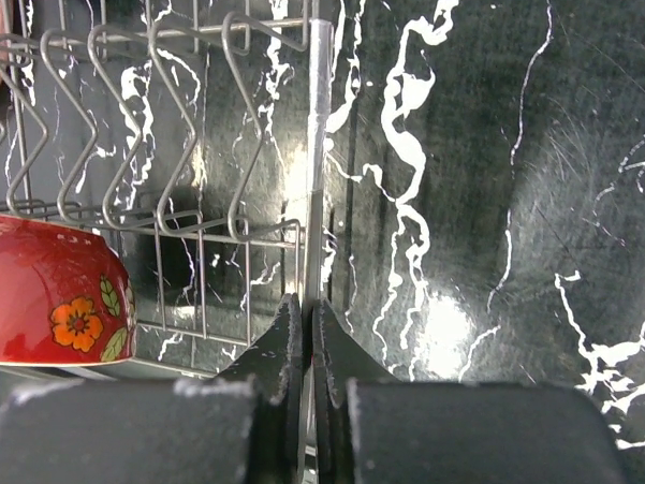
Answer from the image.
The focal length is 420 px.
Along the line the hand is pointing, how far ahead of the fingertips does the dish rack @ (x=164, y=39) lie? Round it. Along the tool axis, the dish rack @ (x=164, y=39) sits beyond the tool tip by 18 centimeters.
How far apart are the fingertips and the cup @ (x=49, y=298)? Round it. Distance from the claw tips to the cup @ (x=49, y=298) is estimated at 12 centimeters.
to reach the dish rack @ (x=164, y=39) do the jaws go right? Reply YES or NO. NO
